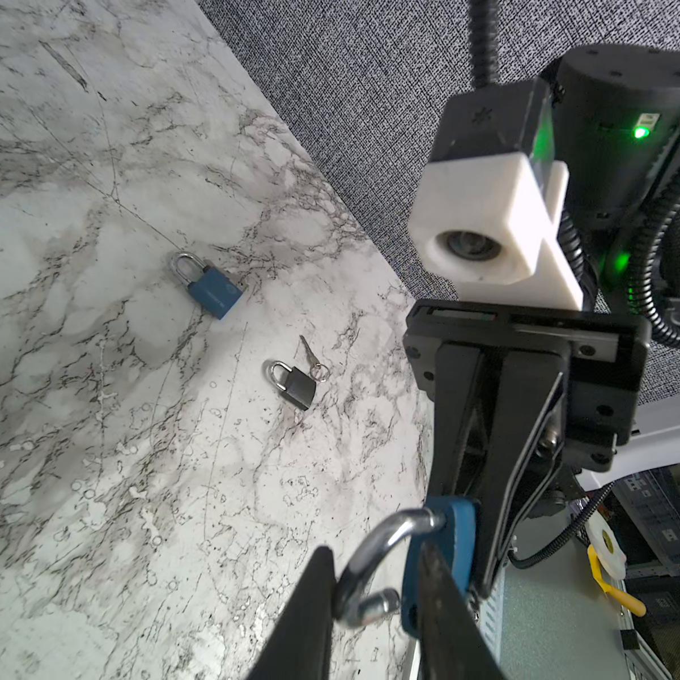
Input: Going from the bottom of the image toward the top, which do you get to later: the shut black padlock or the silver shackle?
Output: the shut black padlock
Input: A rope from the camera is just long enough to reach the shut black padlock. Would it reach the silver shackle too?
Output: yes
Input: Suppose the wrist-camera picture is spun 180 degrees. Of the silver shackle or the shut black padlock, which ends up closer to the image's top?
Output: the silver shackle
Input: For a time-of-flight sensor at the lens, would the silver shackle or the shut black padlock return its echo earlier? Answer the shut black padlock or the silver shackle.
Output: the silver shackle
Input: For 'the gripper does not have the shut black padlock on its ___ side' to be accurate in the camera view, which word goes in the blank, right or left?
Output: right
